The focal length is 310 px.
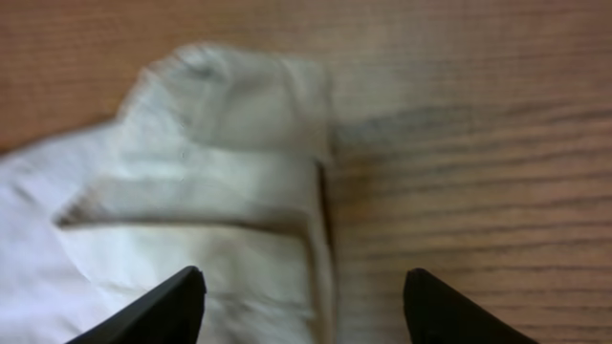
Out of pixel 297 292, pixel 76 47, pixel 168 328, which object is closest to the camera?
pixel 168 328

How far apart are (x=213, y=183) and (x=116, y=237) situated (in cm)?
4.7

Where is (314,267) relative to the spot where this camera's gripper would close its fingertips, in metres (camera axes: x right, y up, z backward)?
(0.005, -0.009, -0.047)

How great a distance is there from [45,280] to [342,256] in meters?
0.158

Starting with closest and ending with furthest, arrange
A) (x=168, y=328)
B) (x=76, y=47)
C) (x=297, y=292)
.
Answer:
(x=168, y=328) < (x=297, y=292) < (x=76, y=47)

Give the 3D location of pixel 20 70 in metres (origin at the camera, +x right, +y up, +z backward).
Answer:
(-0.152, 0.054, -0.166)

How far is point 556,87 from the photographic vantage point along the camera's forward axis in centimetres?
13.4

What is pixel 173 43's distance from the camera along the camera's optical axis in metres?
0.155

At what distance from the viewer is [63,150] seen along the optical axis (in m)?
0.162

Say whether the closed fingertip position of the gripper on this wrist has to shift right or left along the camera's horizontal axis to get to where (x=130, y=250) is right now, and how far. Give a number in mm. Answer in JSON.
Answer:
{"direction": "left", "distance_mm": 73}

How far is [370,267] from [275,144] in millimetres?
74

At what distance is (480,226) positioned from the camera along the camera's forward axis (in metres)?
0.141

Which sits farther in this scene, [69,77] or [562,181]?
[69,77]

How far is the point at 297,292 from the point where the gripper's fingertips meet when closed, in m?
0.043

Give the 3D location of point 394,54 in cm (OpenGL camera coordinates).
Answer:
(4.2, 5.3, -14.2)

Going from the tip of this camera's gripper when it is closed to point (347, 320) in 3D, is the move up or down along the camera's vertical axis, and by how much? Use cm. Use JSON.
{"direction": "down", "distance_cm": 3.8}

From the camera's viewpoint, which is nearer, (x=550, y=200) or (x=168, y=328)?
(x=168, y=328)

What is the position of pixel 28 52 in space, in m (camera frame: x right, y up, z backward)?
(-0.147, 0.064, -0.165)

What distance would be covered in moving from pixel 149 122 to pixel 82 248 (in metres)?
0.063

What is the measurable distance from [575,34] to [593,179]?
0.207ft

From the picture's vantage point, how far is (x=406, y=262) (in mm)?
146

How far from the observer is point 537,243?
0.454 feet

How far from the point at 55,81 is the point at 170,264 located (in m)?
0.121

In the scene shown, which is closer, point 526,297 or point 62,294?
point 526,297

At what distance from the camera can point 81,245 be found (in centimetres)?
13.6

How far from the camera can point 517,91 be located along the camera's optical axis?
0.136 meters

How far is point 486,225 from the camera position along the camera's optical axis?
14.1 centimetres
